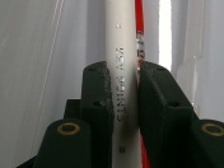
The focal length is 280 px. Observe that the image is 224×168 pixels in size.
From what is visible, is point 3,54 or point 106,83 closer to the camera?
point 106,83

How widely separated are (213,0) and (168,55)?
1.67 inches

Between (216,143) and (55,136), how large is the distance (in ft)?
0.124

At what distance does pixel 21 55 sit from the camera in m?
0.137

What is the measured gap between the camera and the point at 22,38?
0.139 metres

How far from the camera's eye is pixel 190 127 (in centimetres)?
7.3

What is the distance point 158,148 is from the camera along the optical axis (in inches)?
2.98

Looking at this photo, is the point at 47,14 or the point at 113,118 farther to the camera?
the point at 47,14

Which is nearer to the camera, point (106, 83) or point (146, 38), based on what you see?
point (106, 83)

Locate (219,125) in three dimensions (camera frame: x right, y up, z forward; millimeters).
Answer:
(27, -10, 72)

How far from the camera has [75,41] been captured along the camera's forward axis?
0.141 meters

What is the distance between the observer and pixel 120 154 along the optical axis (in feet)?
0.300

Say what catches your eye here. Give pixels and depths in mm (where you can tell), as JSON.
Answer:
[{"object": "white pen", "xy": [118, 9], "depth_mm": 99}, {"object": "red pen", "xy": [138, 3]}]

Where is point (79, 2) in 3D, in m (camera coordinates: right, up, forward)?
(-0.018, 0.044, 0.146)

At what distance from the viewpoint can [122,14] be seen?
99 millimetres

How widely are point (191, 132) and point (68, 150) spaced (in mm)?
31

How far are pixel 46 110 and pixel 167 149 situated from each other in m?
0.074

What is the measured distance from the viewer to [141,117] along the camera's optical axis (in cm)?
9.2
